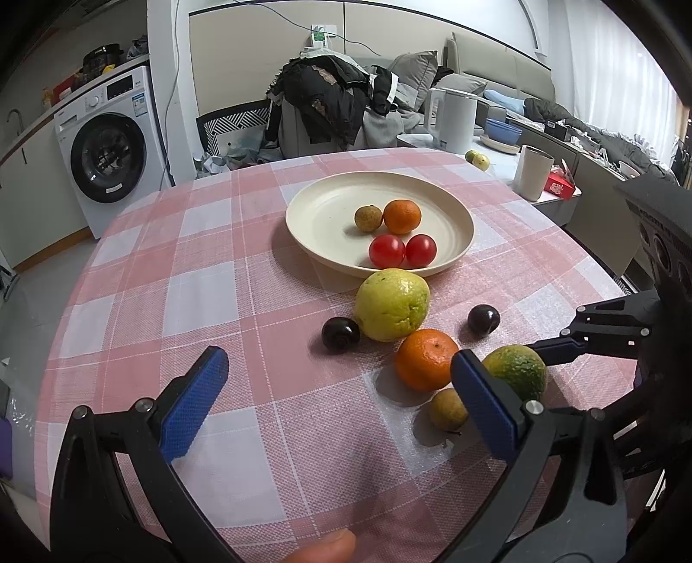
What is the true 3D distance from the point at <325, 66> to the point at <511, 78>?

113.0 in

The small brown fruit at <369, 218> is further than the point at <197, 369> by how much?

8.3 in

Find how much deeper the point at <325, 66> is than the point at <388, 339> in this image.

34.6 in

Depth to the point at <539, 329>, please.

8.1 in

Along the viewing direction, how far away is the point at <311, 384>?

7.2 in

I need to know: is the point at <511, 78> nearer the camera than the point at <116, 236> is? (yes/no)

no

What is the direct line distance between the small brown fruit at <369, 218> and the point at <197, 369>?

9.8 in

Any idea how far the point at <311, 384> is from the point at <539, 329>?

8.8 in

